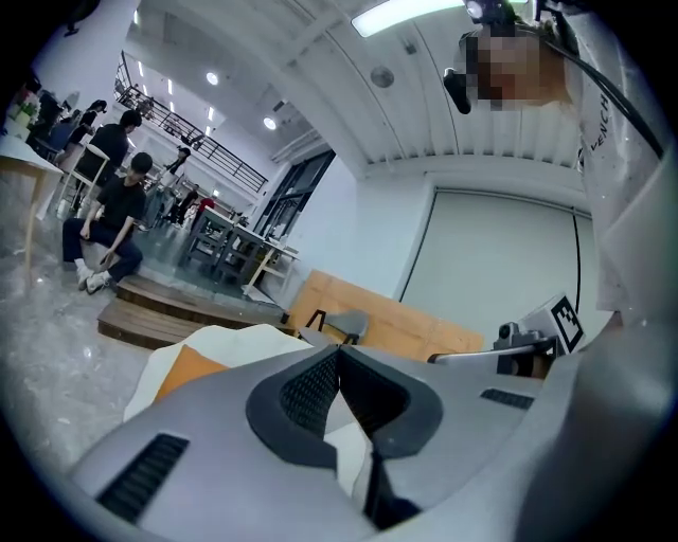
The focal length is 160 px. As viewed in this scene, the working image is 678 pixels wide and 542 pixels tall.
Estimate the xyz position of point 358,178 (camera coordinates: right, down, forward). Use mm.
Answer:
(355, -1502, 2442)

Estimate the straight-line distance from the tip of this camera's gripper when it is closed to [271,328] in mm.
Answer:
731

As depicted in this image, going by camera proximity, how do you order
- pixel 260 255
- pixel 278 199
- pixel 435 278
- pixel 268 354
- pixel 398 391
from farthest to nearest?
pixel 278 199
pixel 260 255
pixel 435 278
pixel 268 354
pixel 398 391

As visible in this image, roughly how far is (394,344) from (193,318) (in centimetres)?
169.5

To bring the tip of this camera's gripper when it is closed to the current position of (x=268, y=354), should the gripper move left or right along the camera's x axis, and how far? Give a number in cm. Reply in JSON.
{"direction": "left", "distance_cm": 30.4}

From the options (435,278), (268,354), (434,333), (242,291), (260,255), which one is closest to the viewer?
(268,354)

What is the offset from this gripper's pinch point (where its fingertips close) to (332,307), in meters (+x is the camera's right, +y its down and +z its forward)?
(-0.065, 0.381, 1.638)

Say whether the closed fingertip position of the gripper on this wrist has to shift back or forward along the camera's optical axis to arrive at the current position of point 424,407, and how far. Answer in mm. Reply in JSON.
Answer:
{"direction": "back", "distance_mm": 57}

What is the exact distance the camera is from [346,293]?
171.4 cm

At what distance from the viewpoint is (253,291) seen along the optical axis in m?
2.220

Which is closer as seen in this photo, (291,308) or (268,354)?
(268,354)

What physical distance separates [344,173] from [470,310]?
2.989m

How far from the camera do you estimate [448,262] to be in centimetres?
143.8

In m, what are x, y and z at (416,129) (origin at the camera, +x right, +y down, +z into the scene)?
(0.924, -1.617, 1.395)

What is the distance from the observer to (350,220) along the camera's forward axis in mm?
2246

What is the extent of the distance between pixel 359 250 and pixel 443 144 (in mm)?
1674

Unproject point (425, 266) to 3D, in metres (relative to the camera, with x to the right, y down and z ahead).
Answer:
(0.937, -0.025, 1.577)

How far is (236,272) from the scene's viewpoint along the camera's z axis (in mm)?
1924

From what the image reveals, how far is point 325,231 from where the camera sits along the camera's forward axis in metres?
2.479

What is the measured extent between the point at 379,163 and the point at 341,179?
0.851m

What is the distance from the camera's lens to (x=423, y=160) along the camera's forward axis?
1705 millimetres

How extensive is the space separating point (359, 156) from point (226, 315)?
2.724 m

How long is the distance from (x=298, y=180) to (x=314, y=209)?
3367 millimetres

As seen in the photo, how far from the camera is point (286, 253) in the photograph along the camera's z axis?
210.4cm

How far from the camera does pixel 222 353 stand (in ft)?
1.671

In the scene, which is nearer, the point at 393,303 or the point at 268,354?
the point at 268,354

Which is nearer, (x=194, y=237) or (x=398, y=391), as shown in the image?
(x=398, y=391)
